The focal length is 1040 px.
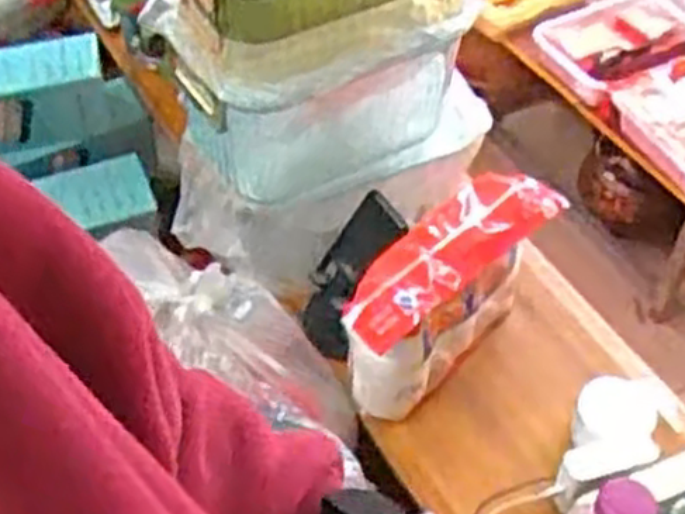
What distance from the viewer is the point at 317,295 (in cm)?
106.4

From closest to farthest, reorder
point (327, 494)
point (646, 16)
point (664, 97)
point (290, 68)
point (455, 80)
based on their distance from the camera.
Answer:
point (327, 494) < point (290, 68) < point (455, 80) < point (664, 97) < point (646, 16)

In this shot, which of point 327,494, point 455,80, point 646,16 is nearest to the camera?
point 327,494

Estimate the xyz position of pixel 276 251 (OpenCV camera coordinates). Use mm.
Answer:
(-68, -6, 1046)

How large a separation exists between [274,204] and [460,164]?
0.691 ft

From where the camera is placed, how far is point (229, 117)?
2.916ft

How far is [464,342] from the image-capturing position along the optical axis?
103.1 centimetres

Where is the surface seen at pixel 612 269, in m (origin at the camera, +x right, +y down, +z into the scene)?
(0.595, 0.025, 2.378)

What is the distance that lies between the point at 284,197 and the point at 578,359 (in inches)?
13.90

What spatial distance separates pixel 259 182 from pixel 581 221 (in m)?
1.585

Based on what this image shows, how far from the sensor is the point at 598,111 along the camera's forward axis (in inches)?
81.49

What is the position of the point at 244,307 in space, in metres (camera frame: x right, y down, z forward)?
(-0.092, 0.046, 0.957)

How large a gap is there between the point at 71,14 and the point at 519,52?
1119mm

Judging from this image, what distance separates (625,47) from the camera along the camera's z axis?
2.126 meters

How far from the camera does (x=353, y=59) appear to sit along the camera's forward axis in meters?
0.886

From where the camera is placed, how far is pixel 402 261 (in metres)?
0.925

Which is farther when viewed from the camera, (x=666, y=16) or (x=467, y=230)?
(x=666, y=16)

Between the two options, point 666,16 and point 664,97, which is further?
point 666,16

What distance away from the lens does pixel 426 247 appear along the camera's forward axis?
37.28 inches

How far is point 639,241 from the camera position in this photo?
2.335m

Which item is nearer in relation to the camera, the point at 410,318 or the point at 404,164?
the point at 410,318

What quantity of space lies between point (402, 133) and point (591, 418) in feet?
1.050

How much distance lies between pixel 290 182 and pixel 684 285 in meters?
1.527
